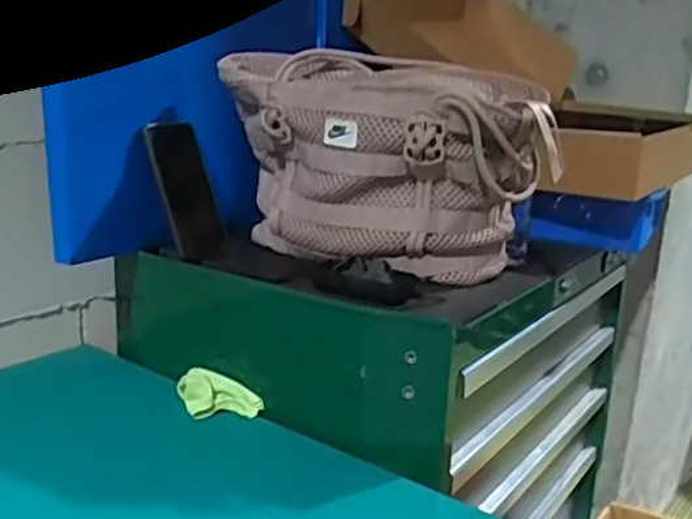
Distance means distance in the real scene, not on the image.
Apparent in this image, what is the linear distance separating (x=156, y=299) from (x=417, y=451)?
1.172 ft

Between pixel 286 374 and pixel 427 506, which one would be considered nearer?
pixel 427 506

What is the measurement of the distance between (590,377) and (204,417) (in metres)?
0.76

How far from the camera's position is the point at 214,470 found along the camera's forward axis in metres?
0.68

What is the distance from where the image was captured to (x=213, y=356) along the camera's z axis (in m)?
0.84

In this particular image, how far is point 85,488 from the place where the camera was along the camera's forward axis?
2.136 feet

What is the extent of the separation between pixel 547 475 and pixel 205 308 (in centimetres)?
62.3

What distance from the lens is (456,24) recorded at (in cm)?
155.8

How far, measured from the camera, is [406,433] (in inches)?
28.13

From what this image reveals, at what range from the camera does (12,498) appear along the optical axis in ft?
2.09

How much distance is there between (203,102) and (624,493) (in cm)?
130.6

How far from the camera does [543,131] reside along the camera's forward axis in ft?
2.46

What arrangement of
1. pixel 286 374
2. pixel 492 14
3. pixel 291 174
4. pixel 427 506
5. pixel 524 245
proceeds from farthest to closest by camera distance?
pixel 492 14 → pixel 524 245 → pixel 291 174 → pixel 286 374 → pixel 427 506

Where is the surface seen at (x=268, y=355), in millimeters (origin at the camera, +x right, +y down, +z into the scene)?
(-84, 103, 792)

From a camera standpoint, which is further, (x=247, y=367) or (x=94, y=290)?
(x=94, y=290)

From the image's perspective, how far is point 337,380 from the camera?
2.408ft

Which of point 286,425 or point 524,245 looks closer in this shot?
point 286,425

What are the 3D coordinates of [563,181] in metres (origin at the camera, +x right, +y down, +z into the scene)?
(0.338, -0.121, 1.141)

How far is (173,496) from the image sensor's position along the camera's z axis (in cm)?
64.3

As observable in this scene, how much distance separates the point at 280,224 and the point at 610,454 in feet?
3.33

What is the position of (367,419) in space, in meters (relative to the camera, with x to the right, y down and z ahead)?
(0.021, 0.158, 0.726)

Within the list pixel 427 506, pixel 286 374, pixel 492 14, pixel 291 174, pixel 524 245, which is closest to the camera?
pixel 427 506

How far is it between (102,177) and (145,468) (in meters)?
0.32
